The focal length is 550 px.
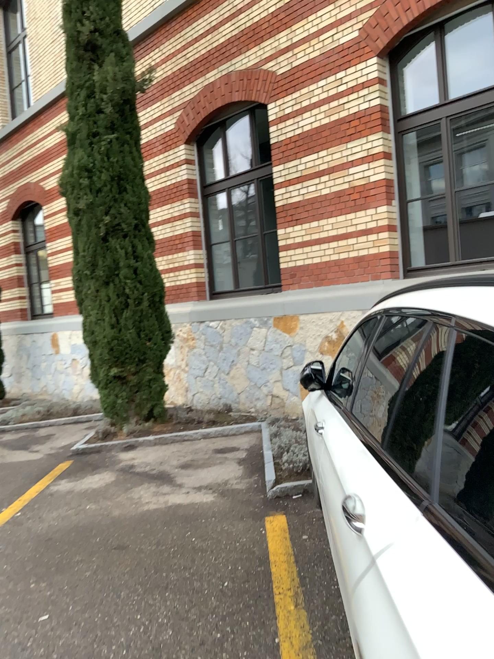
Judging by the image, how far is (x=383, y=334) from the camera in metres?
1.88

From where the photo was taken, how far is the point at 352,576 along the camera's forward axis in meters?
1.44

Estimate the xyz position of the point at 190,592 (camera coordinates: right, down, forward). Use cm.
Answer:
(-30, 145, 294)

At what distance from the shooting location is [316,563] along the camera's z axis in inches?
124

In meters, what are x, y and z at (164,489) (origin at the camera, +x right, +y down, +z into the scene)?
(-0.71, 1.45, 4.78)

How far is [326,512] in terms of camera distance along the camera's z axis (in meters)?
1.91

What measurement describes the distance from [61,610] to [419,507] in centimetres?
251

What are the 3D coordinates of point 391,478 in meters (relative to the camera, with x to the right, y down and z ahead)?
(0.34, 0.37, 1.30)

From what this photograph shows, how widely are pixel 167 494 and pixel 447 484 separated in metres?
3.91

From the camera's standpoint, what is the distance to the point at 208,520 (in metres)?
3.96

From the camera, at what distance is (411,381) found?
1.38m

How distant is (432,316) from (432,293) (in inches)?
9.5

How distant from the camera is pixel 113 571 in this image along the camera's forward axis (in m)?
3.29

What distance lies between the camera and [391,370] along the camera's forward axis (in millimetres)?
1688

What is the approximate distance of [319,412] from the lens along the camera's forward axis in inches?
98.8

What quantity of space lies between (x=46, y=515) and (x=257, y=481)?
1.76 metres

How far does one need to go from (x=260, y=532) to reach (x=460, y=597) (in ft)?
9.90
